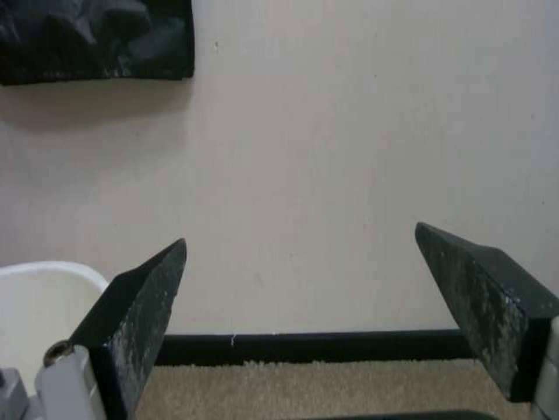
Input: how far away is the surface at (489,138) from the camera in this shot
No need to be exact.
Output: 48 cm
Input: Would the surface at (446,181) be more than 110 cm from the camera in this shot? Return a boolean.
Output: False
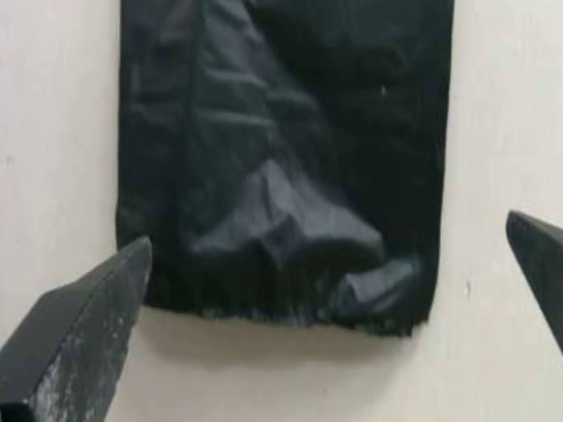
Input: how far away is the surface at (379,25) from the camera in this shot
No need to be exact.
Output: 37 cm
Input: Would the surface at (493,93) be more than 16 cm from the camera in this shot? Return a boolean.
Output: True
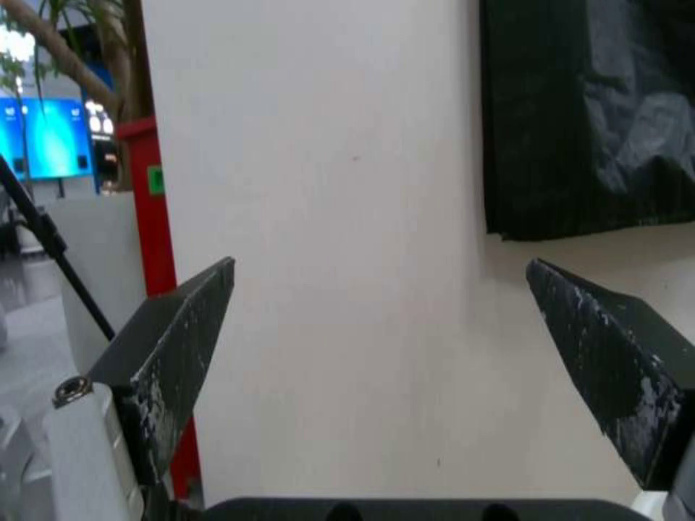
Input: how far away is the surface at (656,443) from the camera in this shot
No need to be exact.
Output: 7 cm
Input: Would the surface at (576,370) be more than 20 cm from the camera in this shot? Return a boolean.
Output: False
